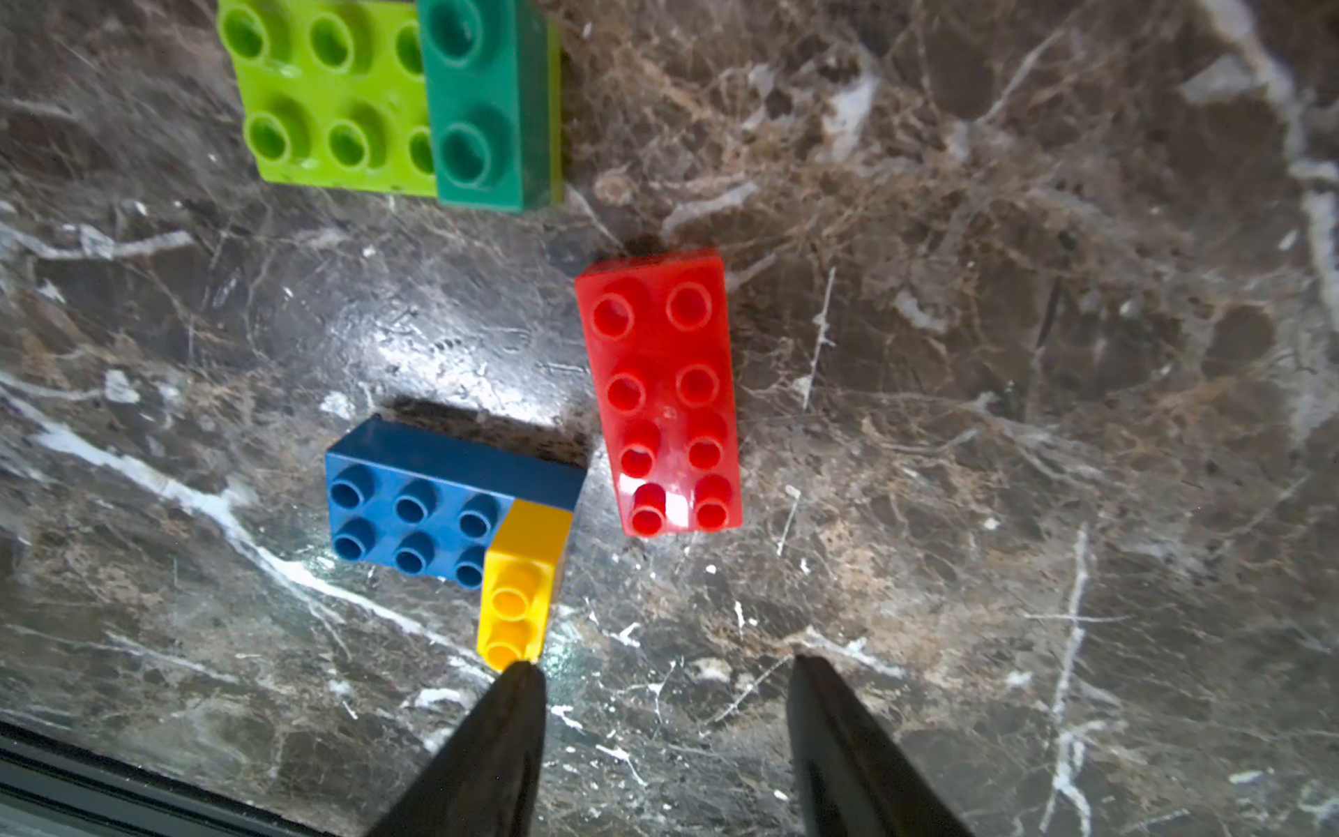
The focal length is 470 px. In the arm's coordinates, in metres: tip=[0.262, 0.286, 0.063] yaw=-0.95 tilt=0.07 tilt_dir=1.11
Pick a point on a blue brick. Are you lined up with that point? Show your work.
Blue brick: at (420, 492)
Where the gripper would land: (676, 518)
Gap right in the image ≈ -0.065 m
Gap up in the image ≈ 0.021 m
Image right, in the arm's axes = (cos(yaw), sin(yaw)) = (cos(-0.95), sin(-0.95)) = (0.582, -0.813)
Image up, in the arm's axes = (-sin(yaw), cos(yaw)) = (0.813, 0.582)
Move = gap right × image right + gap up × image up = -0.065 × (0.582, -0.813) + 0.021 × (0.813, 0.582) = (-0.021, 0.065) m
New position = tip + move = (0.262, 0.286) + (-0.021, 0.065) = (0.241, 0.351) m
Length of the move = √((-0.021)² + 0.065²) = 0.068 m
Lined up (within 0.02 m)? 0.068 ≥ 0.02, so no
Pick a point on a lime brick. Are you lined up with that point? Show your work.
Lime brick: at (328, 62)
Where the gripper would land: (676, 518)
Gap right in the image ≈ -0.070 m
Gap up in the image ≈ 0.108 m
Image right, in the arm's axes = (cos(yaw), sin(yaw)) = (cos(-0.95), sin(-0.95)) = (0.582, -0.813)
Image up, in the arm's axes = (-sin(yaw), cos(yaw)) = (0.813, 0.582)
Move = gap right × image right + gap up × image up = -0.070 × (0.582, -0.813) + 0.108 × (0.813, 0.582) = (0.047, 0.120) m
New position = tip + move = (0.262, 0.286) + (0.047, 0.120) = (0.309, 0.406) m
Length of the move = √(0.047² + 0.120²) = 0.129 m
Lined up (within 0.02 m)? 0.129 ≥ 0.02, so no
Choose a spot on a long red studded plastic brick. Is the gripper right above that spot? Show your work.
Long red studded plastic brick: at (653, 303)
Where the gripper would land: (676, 518)
Gap right in the image ≈ -0.005 m
Gap up in the image ≈ 0.066 m
Image right, in the arm's axes = (cos(yaw), sin(yaw)) = (cos(-0.95), sin(-0.95)) = (0.582, -0.813)
Image up, in the arm's axes = (-sin(yaw), cos(yaw)) = (0.813, 0.582)
Move = gap right × image right + gap up × image up = -0.005 × (0.582, -0.813) + 0.066 × (0.813, 0.582) = (0.051, 0.042) m
New position = tip + move = (0.262, 0.286) + (0.051, 0.042) = (0.313, 0.328) m
Length of the move = √(0.051² + 0.042²) = 0.066 m
Lined up (within 0.02 m)? 0.066 ≥ 0.02, so no
